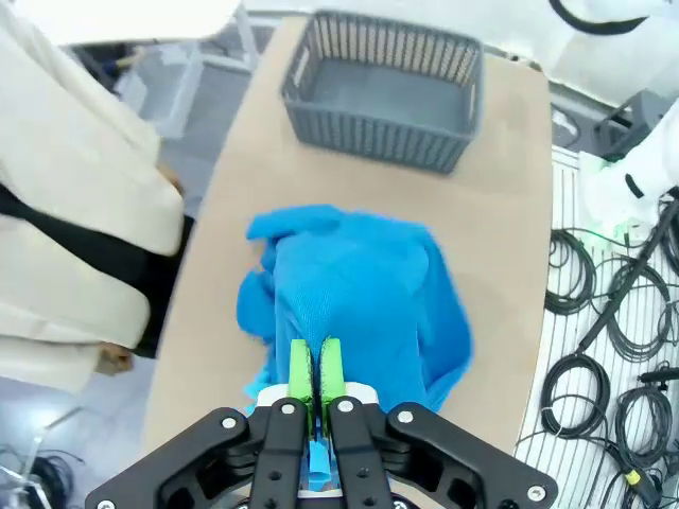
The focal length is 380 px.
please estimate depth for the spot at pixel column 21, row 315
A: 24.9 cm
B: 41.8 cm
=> B
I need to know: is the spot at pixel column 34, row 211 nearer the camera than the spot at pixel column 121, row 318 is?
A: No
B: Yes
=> B
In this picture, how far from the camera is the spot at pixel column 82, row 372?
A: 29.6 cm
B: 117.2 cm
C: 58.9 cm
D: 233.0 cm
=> C
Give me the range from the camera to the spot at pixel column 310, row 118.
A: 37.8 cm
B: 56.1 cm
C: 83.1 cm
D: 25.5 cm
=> B
